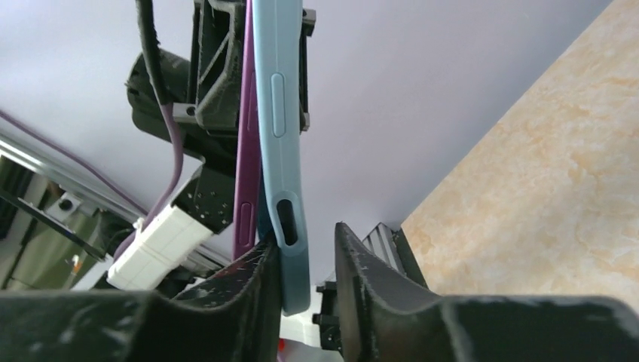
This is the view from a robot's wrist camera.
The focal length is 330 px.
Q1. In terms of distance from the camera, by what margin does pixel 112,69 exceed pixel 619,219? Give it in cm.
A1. 26.3

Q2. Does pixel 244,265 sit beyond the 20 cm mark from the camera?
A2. no

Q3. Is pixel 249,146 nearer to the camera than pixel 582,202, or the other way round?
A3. pixel 249,146

